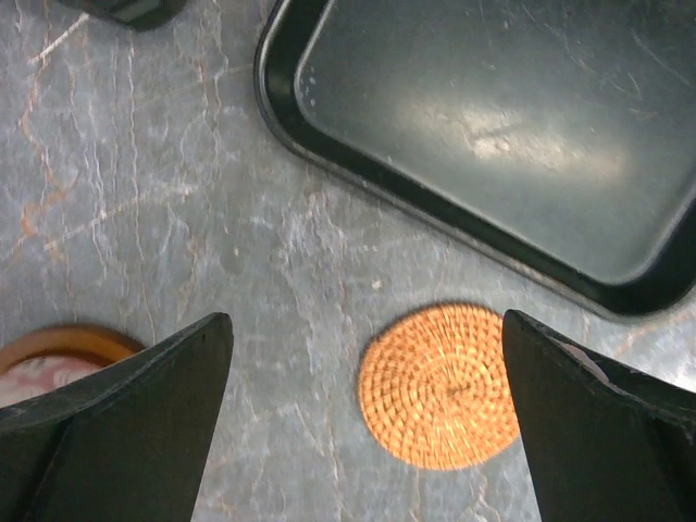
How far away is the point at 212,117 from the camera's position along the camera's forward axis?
0.762 feet

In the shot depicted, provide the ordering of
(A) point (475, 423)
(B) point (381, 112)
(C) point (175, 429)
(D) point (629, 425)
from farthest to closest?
(A) point (475, 423) > (B) point (381, 112) > (C) point (175, 429) > (D) point (629, 425)

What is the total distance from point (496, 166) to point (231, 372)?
178mm

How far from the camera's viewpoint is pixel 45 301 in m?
0.25

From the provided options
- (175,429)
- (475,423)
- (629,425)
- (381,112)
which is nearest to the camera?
(629,425)

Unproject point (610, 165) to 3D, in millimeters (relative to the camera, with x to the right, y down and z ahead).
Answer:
(135, -49, 234)

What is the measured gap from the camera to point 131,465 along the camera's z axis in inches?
3.47

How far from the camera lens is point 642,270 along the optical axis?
0.24m

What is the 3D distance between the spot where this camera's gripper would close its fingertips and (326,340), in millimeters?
110

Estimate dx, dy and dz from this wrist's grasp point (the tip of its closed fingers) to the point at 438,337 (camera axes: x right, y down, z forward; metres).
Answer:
(0.043, 0.022, 0.099)

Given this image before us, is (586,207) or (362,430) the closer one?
(586,207)

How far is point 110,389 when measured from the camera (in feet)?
0.29

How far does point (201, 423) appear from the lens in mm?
123

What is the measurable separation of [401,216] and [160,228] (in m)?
0.12

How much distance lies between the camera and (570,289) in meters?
0.23

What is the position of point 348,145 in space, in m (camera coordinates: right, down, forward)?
(0.001, -0.057, 0.233)

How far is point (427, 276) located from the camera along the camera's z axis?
0.25 meters

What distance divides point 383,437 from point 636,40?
0.24m

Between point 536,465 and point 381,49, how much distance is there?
0.625 ft

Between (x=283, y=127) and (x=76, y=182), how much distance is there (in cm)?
11.2

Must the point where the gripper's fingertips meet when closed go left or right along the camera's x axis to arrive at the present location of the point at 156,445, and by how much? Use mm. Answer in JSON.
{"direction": "left", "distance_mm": 45}

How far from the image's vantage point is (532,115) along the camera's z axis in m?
0.23

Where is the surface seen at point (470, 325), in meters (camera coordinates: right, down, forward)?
(0.065, 0.034, 0.247)

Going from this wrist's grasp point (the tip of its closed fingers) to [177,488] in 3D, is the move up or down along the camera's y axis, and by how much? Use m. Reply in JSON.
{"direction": "down", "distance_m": 0.033}

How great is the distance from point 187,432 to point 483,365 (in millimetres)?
178

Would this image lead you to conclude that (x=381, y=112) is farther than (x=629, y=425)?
Yes
